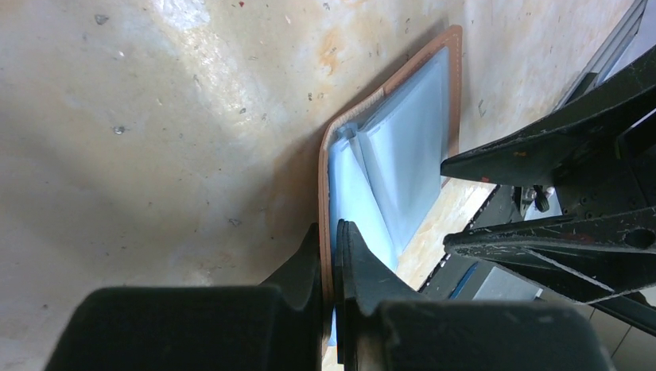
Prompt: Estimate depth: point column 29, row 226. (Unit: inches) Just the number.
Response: 3.3

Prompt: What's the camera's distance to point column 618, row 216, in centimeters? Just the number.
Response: 14.0

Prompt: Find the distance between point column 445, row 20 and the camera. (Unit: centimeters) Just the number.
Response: 17.2

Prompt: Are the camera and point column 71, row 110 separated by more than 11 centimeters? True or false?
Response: False.

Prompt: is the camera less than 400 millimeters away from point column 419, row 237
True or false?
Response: True.

